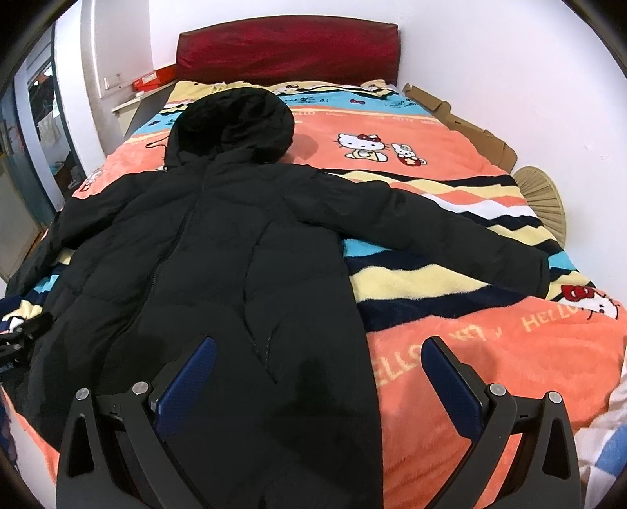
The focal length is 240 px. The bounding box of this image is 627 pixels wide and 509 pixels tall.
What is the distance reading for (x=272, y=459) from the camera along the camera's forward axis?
130mm

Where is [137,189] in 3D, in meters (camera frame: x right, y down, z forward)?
(-0.394, -0.169, 0.395)

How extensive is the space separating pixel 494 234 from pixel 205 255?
18.40 inches

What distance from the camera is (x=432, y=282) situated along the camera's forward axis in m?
0.285

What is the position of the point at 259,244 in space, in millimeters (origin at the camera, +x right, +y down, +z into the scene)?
(-81, -31, 317)

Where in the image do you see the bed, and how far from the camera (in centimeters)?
[489, 352], 22.1 centimeters

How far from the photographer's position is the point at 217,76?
108.7 cm

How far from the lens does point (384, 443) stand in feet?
0.527

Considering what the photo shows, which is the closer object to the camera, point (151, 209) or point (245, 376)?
point (245, 376)

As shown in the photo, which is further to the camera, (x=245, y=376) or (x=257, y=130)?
(x=257, y=130)

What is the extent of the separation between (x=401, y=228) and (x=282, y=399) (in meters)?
0.259

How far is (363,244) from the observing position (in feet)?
1.117

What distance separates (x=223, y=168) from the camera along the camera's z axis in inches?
17.49

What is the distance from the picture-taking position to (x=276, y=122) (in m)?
0.502

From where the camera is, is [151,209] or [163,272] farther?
[151,209]

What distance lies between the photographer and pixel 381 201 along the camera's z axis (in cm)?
33.2

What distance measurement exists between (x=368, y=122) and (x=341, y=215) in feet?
2.226

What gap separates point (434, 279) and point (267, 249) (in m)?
0.218
